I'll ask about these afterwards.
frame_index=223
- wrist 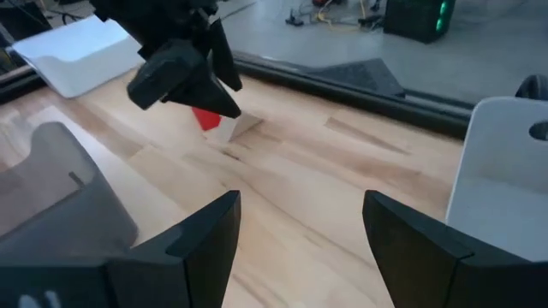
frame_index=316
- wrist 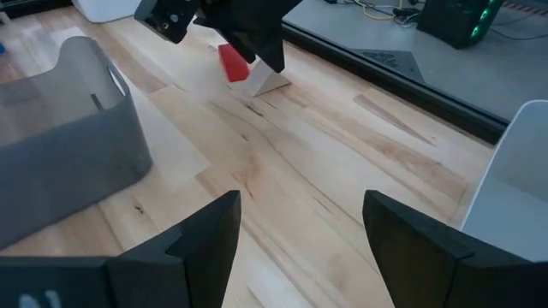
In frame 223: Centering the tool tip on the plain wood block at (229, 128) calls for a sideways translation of 0.075 metres to the left.
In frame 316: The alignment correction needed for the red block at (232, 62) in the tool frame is 0.072 metres to the left and 0.042 metres up.
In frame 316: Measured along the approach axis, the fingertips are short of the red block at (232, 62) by 0.294 metres.
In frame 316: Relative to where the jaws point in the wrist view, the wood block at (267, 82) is 0.018 metres up.
